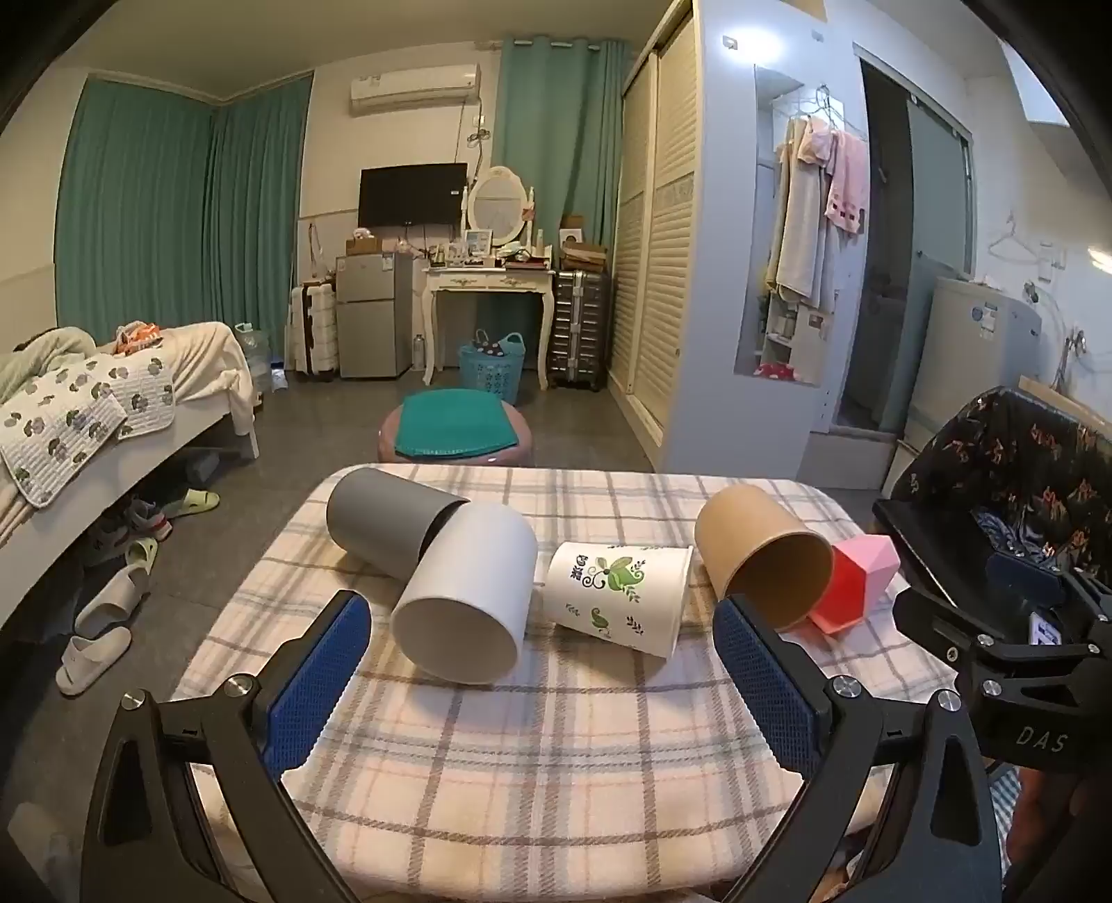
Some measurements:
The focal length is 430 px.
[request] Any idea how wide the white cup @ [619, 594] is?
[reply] 2.2 inches
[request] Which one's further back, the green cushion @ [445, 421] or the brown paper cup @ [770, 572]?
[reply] The green cushion
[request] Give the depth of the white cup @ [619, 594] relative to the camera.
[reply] 8.9 inches
